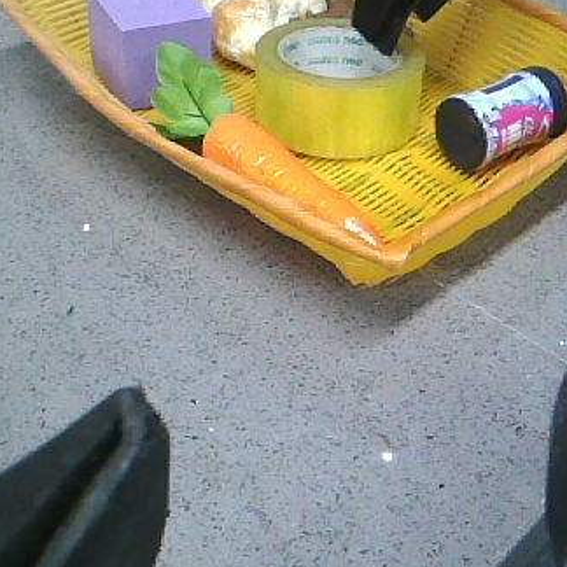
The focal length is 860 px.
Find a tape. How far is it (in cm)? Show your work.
Position in the image: (336, 88)
Edge pixels: (256, 85), (422, 85)
Span in the image = 422 - 256 = 166 px
Physical span ≈ 10.6 cm
Depth = focal length · physical span / span in the image = 860 · 10.6 / 166 = 54.9 cm
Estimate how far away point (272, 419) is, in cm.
39.5
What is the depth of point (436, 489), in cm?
37.1
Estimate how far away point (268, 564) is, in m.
0.341
